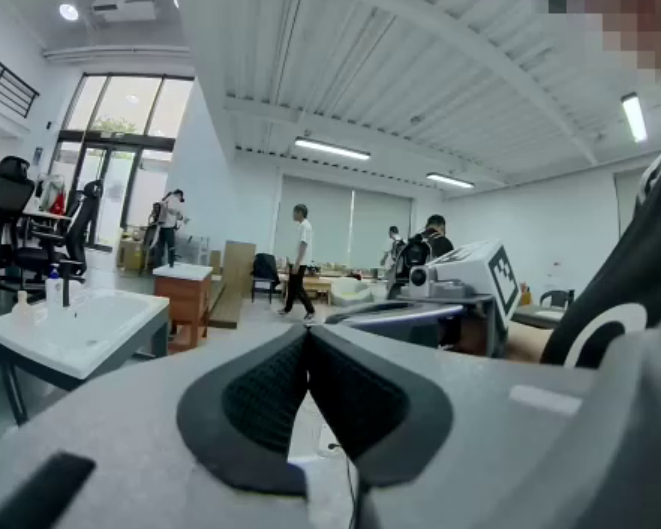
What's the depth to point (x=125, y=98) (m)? about 3.11m
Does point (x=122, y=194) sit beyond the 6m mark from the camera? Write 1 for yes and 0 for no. 0
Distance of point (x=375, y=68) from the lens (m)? about 1.69m
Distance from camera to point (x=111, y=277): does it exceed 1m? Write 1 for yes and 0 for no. 1
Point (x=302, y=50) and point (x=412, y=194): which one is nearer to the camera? point (x=302, y=50)
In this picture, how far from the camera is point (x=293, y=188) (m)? about 4.67m
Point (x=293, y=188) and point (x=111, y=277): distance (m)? about 3.77m
